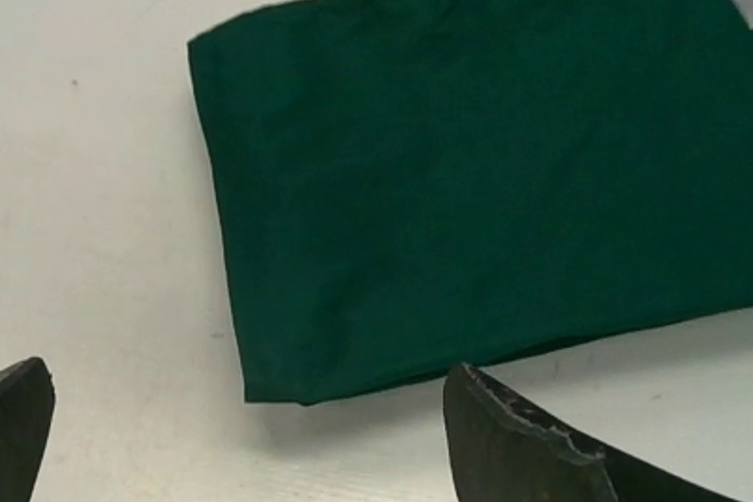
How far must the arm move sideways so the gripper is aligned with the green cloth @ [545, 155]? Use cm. Right: 17.9 cm.
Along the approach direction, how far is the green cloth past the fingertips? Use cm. Around 29.3 cm.
